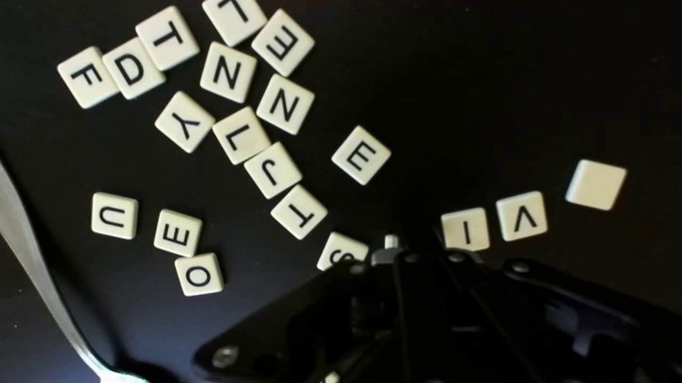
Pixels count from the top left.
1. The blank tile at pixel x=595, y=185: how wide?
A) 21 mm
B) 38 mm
A
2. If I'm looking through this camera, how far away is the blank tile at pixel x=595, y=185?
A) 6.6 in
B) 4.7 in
A
